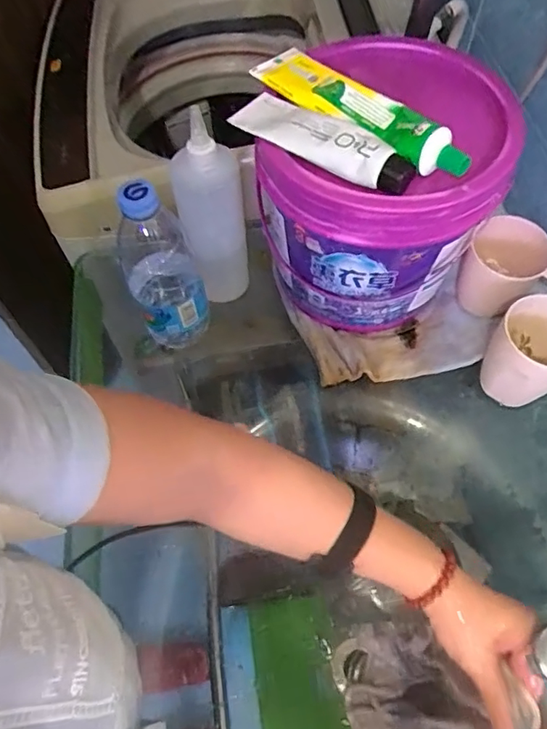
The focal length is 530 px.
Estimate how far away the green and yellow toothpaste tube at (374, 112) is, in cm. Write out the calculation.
Opposite edges: (271, 60), (467, 170)
Real size ≈ 18.7 cm
Size in the image = sqrt((467 - 271)^2 + (170 - 60)^2) = 225 px
Distance from the camera = focal length * real size / size in the image = 530 * 18.7 / 225 = 44.0 cm
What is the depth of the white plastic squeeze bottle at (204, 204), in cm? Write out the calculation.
Opposite edges: (196, 104), (220, 303)
Real size ≈ 19.8 cm
Size in the image = sqrt((220 - 196)^2 + (303 - 104)^2) = 200 px
Distance from the camera = focal length * real size / size in the image = 530 * 19.8 / 200 = 52.5 cm
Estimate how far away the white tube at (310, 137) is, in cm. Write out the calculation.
Opposite edges: (245, 105), (409, 182)
Real size ≈ 14.6 cm
Size in the image = sqrt((409 - 245)^2 + (182 - 105)^2) = 181 px
Distance from the camera = focal length * real size / size in the image = 530 * 14.6 / 181 = 42.8 cm
